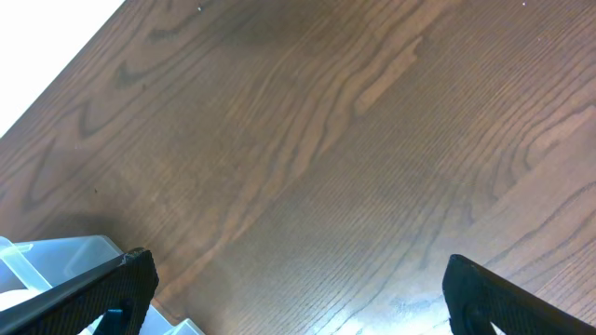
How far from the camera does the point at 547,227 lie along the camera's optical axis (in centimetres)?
33.2

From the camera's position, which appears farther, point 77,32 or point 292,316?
point 77,32

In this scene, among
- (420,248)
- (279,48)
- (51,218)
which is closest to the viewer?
(420,248)

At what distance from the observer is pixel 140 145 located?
404 mm

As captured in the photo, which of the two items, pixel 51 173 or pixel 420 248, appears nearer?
pixel 420 248

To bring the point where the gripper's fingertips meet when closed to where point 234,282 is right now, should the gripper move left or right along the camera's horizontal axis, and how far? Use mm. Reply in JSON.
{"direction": "left", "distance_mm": 76}

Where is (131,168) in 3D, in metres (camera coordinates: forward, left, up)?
(0.404, 0.220, -0.003)

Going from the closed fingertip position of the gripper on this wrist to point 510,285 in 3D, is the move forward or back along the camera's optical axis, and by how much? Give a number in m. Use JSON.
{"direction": "back", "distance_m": 0.024}

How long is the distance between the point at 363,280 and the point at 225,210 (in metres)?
0.188

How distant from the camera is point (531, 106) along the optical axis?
1.115ft

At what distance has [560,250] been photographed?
1.079 ft

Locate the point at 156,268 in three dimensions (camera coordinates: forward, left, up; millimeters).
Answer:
(392, 181, -134)

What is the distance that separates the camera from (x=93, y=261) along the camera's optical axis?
35.2cm

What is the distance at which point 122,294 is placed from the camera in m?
0.081

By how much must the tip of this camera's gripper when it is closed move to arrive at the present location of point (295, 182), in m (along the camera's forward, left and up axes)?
(0.278, -0.001, 0.014)

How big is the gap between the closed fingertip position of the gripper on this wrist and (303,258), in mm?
283

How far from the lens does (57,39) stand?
0.395 m

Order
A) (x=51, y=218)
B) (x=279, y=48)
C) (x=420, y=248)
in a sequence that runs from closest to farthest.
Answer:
(x=420, y=248), (x=279, y=48), (x=51, y=218)

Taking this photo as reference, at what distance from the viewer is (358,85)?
0.367 meters

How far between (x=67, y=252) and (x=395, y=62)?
43.5cm

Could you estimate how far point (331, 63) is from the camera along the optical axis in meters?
0.373

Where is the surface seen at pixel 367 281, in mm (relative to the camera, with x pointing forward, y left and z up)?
(356, -85, -136)

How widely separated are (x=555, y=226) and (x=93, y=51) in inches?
24.46

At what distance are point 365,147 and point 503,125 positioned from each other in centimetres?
15.7

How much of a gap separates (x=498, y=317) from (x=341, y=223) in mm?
296

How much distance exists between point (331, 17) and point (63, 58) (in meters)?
0.373

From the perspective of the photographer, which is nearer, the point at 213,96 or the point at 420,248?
the point at 420,248
